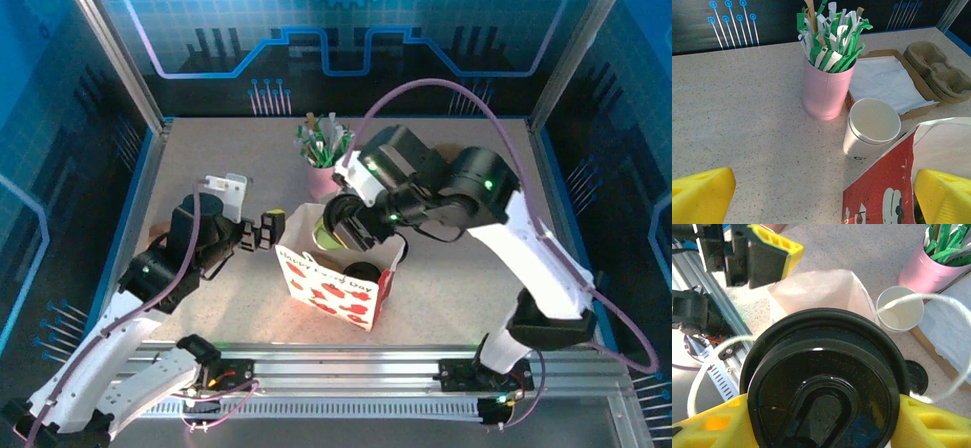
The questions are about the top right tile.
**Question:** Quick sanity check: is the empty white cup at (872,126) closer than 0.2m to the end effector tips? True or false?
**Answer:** false

